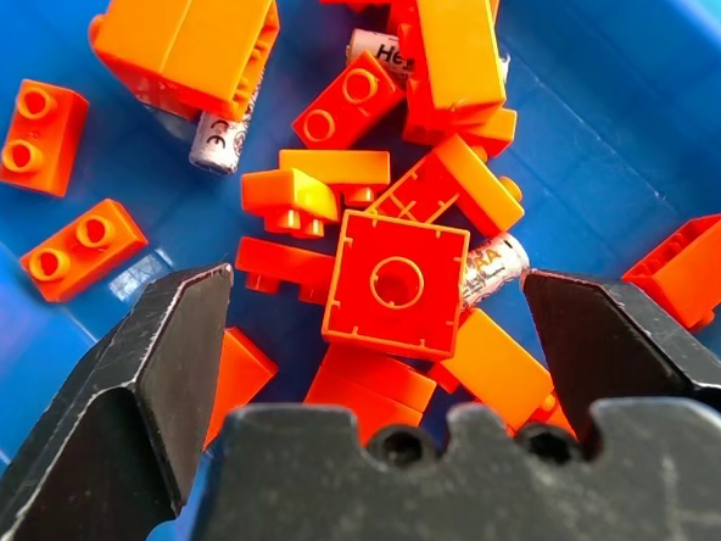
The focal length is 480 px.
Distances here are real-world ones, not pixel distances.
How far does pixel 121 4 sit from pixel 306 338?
96 mm

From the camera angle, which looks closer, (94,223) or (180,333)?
(180,333)

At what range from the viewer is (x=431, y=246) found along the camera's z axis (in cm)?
11.4

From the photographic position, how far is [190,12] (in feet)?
0.367

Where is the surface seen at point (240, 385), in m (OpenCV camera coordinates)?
(-0.031, 0.029, 0.122)

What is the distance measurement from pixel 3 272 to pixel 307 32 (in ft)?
0.370

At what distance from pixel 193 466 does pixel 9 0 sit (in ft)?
0.501

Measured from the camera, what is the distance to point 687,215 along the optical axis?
149 mm

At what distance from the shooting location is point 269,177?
0.380ft

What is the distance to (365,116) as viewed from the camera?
0.432ft

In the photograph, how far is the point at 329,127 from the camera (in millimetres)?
133

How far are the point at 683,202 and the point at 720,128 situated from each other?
26mm

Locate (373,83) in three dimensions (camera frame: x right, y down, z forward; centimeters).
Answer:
(0.3, -5.0, 12.7)

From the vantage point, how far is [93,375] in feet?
0.195

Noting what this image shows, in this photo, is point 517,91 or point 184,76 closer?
point 184,76

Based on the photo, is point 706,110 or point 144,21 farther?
point 706,110

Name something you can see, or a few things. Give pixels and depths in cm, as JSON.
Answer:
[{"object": "batteries", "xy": [492, 266], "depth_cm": 13.3}]

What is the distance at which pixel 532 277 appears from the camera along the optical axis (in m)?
0.106
